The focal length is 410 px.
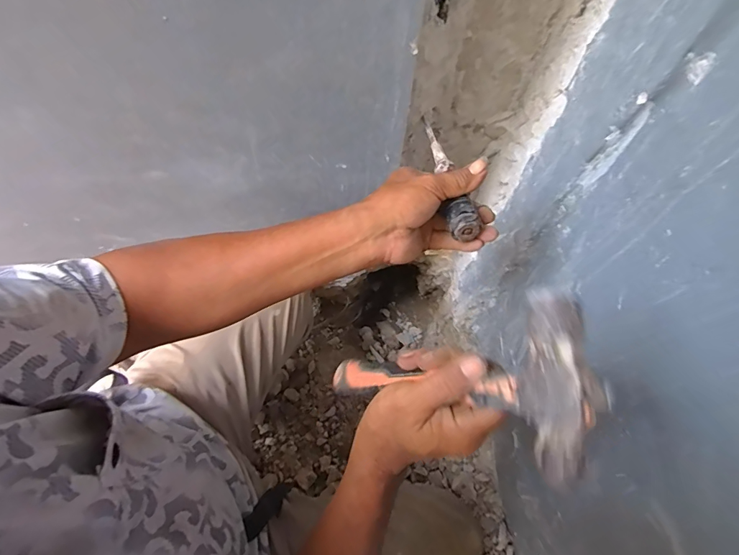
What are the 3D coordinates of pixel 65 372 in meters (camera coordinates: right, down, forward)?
(-0.220, 0.069, 0.293)

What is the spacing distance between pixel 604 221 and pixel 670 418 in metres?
0.186

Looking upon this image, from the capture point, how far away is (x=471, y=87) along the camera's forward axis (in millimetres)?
519

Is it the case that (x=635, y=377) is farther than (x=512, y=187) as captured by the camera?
No

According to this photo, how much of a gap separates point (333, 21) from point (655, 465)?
1.525 ft

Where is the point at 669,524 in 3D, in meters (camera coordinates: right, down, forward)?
(0.235, 0.193, 0.317)

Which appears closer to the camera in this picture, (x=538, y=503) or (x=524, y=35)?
(x=524, y=35)

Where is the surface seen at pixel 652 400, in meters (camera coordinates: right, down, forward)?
(0.233, 0.101, 0.334)

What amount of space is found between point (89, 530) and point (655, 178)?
465 millimetres

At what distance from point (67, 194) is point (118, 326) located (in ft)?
1.111

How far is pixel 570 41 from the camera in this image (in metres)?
0.423

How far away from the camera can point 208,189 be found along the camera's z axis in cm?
55.0

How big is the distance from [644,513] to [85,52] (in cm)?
64.2

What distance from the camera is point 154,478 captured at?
320 mm

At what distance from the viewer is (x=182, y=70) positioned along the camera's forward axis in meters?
0.396

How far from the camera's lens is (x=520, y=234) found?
553 mm

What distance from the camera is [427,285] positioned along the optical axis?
1.021 meters

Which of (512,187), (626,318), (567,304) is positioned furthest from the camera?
(512,187)

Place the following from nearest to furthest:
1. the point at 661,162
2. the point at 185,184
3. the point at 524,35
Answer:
the point at 661,162, the point at 524,35, the point at 185,184

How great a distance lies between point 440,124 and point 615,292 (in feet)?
1.051

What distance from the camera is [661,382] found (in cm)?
32.3

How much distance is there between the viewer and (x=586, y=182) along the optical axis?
16.58 inches
